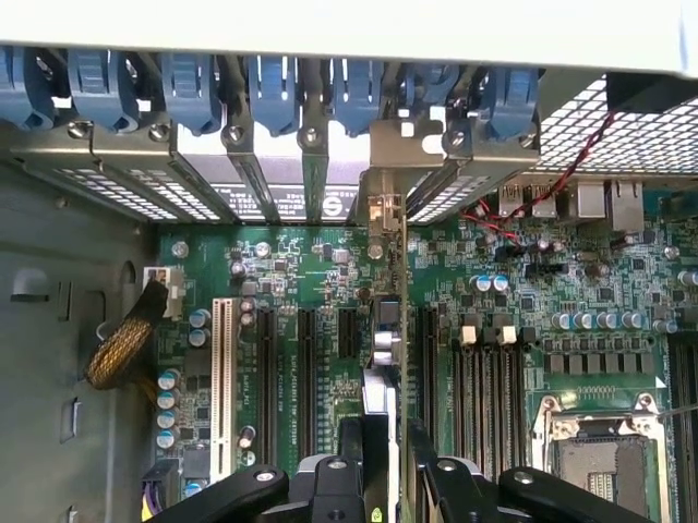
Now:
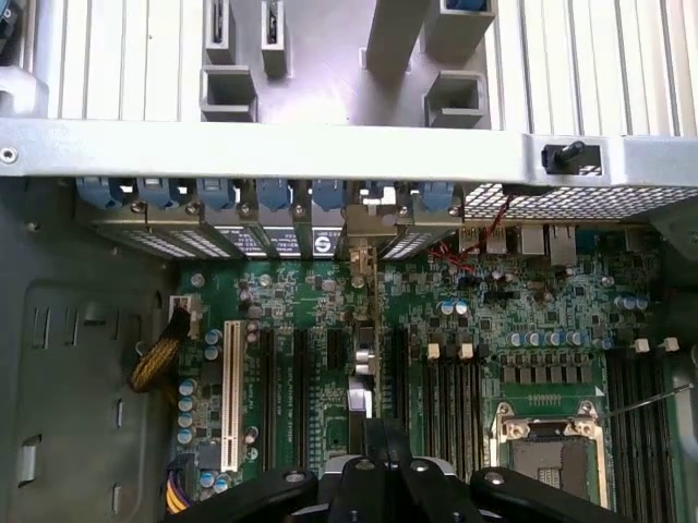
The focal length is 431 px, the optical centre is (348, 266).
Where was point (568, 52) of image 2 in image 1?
out of view
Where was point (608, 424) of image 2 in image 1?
[670, 421]
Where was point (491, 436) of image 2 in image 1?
[533, 435]
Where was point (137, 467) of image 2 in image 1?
[104, 481]
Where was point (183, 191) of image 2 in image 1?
[146, 107]
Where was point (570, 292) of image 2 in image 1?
[627, 265]
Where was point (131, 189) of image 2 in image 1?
[67, 102]
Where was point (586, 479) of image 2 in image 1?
[644, 486]
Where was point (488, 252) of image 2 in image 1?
[533, 215]
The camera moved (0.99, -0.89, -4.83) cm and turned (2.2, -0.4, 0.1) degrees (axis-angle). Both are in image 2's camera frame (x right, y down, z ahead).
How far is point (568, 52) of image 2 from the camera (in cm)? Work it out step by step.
In image 1: out of view, so can't triangulate
Depth by eye: about 33.9 cm
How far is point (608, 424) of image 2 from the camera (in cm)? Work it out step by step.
In image 1: (670, 421)
Lens distortion: small
Corrected for the turn = (670, 421) rotated by (-2.2, 0.4, -0.1) degrees = (680, 440)
Shift in x = 680 - 608 = 72 px
Pixels from centre = 680 - 348 = 332 px
Depth = (focal length * move right - pixels from centre * move ahead) / shift = (431 * 0.99 - 332 * (-4.83)) / 72 = (426.69 - (-1603.56)) / 72 = 2030.25 / 72 = 28.2 cm
